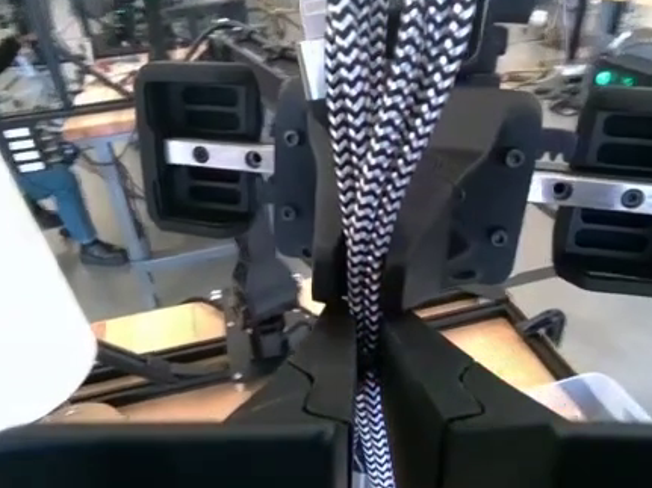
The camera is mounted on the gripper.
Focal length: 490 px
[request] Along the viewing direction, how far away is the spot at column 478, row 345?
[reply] 0.725 metres.
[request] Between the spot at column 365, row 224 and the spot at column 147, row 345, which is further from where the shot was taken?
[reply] The spot at column 147, row 345.
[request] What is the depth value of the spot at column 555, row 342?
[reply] 0.740 metres.
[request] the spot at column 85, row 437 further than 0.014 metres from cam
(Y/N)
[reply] Y.
